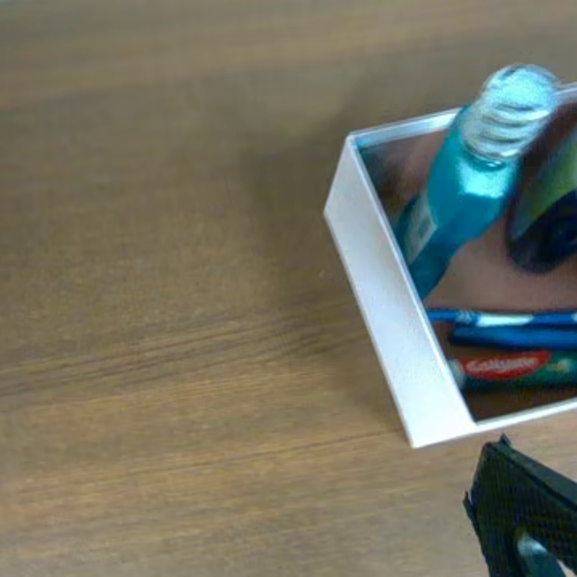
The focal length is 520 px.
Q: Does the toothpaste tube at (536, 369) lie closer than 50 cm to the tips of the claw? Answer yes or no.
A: Yes.
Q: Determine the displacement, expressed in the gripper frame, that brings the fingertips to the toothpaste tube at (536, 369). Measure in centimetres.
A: Right 20.8 cm, down 12.8 cm and forward 21.7 cm.
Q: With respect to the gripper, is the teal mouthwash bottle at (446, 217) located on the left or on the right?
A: Right.
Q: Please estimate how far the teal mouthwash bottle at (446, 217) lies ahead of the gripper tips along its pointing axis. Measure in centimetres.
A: ~20.8 cm.
